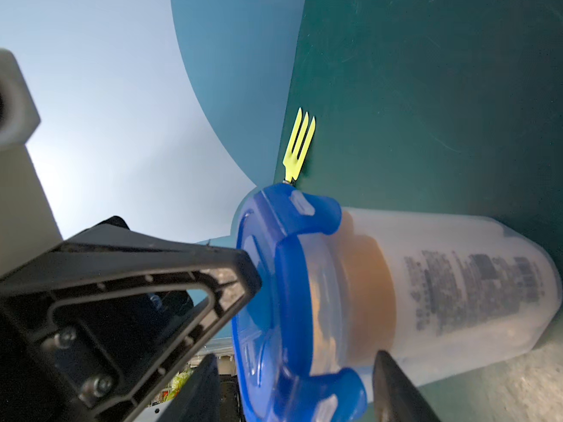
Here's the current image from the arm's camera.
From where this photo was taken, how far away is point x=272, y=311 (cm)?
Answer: 9.9 centimeters
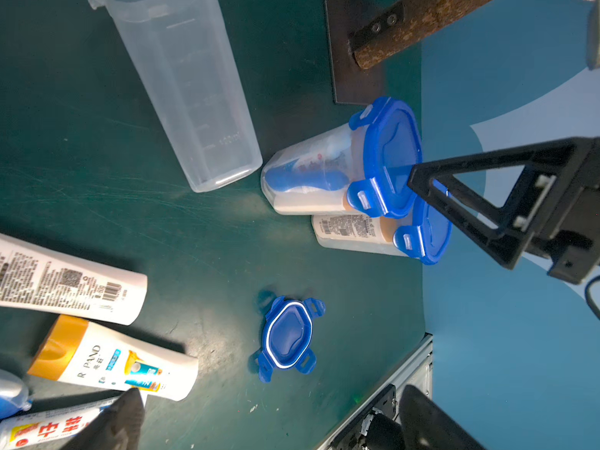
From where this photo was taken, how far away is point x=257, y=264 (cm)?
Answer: 29.6 centimeters
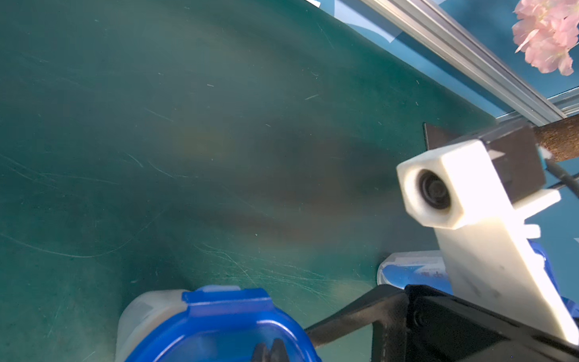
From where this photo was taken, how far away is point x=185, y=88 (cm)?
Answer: 24.2 centimeters
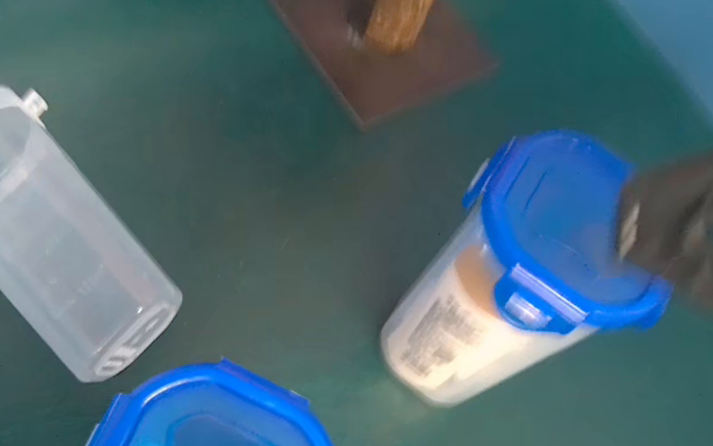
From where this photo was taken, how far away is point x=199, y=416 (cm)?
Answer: 19.7 centimeters
